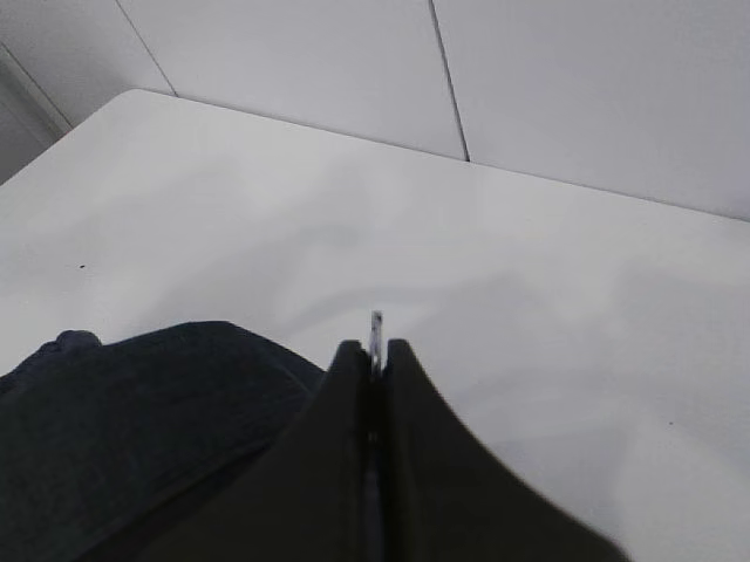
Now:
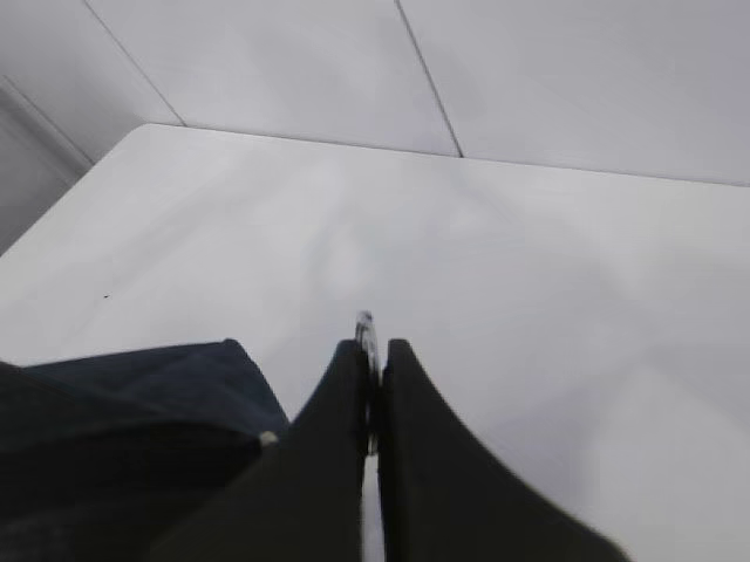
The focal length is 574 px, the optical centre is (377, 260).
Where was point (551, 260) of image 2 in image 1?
[557, 274]
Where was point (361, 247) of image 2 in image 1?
[363, 242]
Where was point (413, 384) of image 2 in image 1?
on the gripper
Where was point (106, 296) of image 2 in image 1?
[81, 266]
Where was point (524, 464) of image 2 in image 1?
hidden
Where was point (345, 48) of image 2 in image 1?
[364, 38]
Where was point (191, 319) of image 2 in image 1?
[179, 298]
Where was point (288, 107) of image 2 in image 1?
[294, 90]
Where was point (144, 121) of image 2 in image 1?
[133, 86]
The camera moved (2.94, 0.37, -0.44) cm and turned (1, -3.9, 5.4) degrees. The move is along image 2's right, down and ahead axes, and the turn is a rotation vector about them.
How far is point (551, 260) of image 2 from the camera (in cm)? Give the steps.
In image 1: (557, 274)
Lens distortion: small
Without the rotation = (557, 274) rotated by (-1, 3.9, -5.4) degrees = (602, 265)
Shift in x = 602 - 551 = 51 px
Pixels from centre = 602 - 377 = 225 px
Depth = (focal length * move right - pixels from centre * move ahead) / shift = (574 * 2.94 - 225 * (-0.44)) / 51 = (1687.56 - (-99)) / 51 = 1786.56 / 51 = 35.0 cm
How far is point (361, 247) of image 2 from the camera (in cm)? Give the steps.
In image 1: (363, 242)
Lens distortion: small
Without the rotation = (363, 242) rotated by (-1, 3.9, -5.4) degrees = (401, 252)
Shift in x = 401 - 361 = 40 px
Pixels from centre = 401 - 377 = 24 px
Depth = (focal length * move right - pixels from centre * move ahead) / shift = (574 * 2.94 - 24 * (-0.44)) / 40 = (1687.56 - (-10.56)) / 40 = 1698.12 / 40 = 42.5 cm
